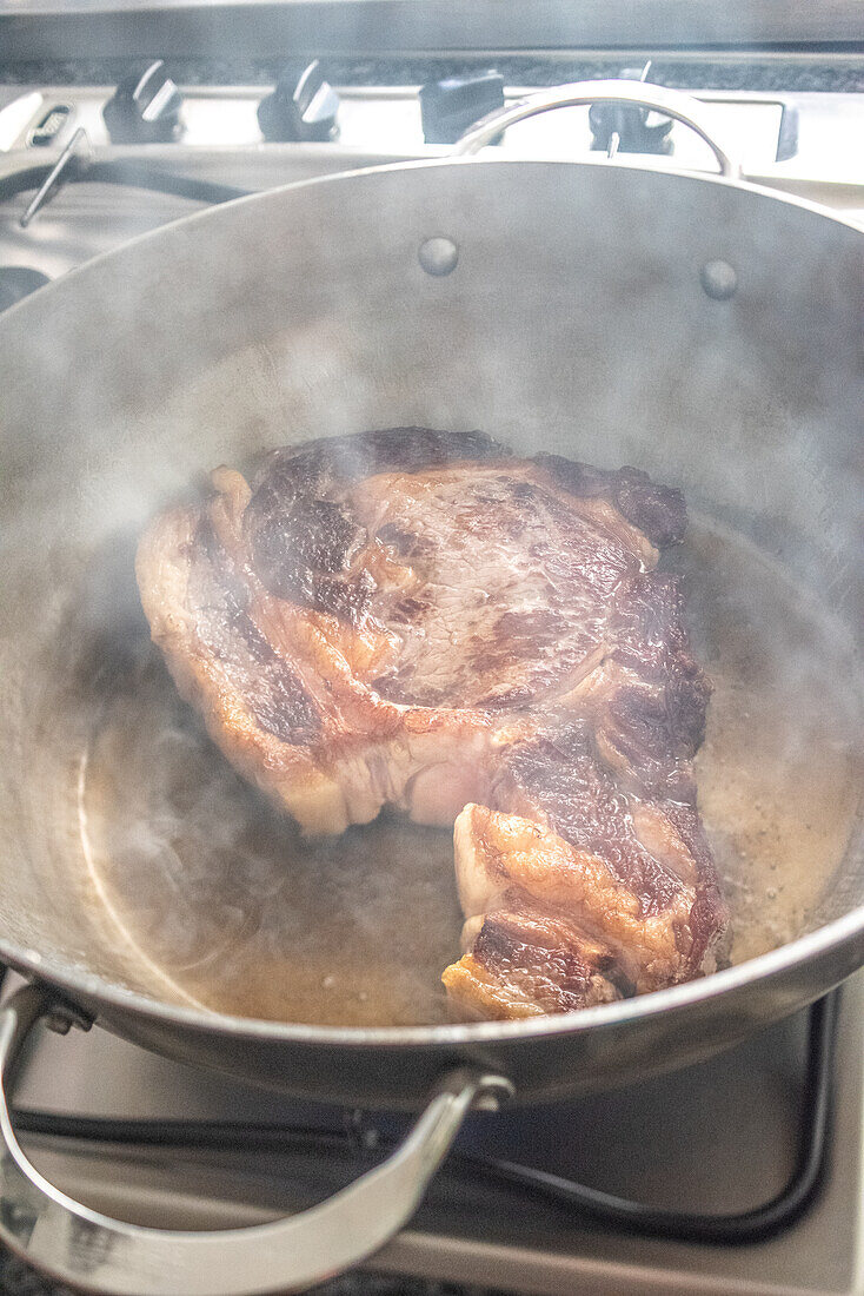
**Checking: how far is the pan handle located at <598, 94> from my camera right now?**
Approximately 51.2 cm.

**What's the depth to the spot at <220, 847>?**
Approximately 48.9 cm.

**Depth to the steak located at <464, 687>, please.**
Approximately 46.4 cm.

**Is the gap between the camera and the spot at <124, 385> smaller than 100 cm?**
Yep.

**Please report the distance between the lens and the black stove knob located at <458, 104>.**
Approximately 61.2 cm.

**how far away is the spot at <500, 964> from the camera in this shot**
Approximately 40.3 cm.

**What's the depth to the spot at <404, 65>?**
Approximately 69.7 cm.

